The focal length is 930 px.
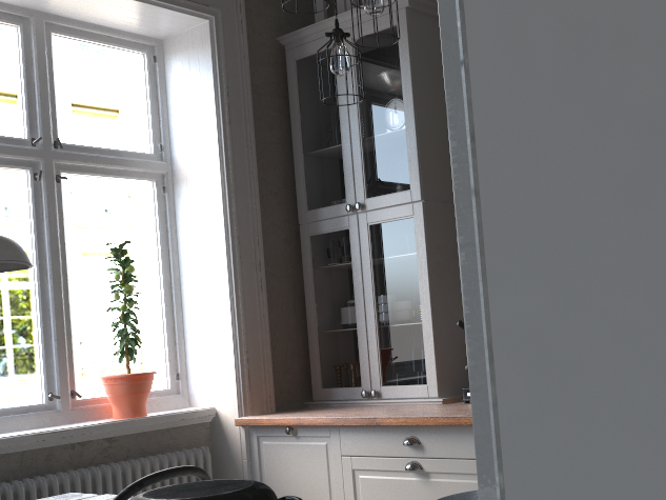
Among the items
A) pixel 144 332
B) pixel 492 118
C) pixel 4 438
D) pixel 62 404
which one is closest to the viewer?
pixel 492 118

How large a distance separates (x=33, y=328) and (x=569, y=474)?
26.7 ft

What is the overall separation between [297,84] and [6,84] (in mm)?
4274

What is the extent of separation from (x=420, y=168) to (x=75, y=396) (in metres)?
1.87

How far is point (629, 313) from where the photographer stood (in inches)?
14.2

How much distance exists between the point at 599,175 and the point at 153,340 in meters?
8.79

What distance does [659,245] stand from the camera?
35 centimetres

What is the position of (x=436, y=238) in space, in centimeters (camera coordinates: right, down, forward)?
(48, -5, 430)

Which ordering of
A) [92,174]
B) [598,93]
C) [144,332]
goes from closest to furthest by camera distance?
[598,93]
[92,174]
[144,332]

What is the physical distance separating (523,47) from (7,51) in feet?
27.9

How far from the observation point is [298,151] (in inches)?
190

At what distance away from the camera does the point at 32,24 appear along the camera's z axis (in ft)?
14.3

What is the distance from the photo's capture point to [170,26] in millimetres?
4681

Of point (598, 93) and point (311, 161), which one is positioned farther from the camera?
point (311, 161)

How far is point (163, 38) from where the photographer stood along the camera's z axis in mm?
4841

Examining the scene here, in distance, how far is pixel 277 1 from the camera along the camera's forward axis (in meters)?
4.98

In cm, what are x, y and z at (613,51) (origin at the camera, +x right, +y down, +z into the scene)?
(11, -8, 37)

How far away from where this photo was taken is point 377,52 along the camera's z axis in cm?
448

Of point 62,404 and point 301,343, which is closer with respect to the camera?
point 62,404

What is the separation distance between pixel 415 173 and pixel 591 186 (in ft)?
12.9

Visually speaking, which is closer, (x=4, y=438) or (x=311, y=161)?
(x=4, y=438)

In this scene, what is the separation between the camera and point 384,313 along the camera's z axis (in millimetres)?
4417

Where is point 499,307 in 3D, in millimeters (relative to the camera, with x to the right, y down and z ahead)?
(72, 25, 402)
